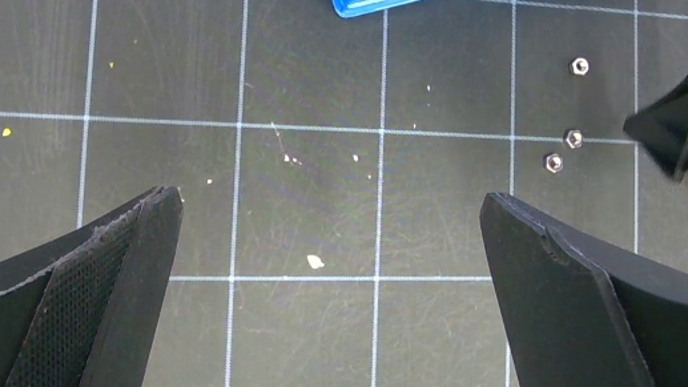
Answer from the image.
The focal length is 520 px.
If a tag for the gripper must sit beside it facing away from the screw at pixel [572, 138], should it go on the gripper's right or left side?
A. left
B. right
Answer: A
Should a planner that only sees the left half of the picture be able to grasp the nut at pixel [551, 161]?
A. no
B. yes
Answer: A
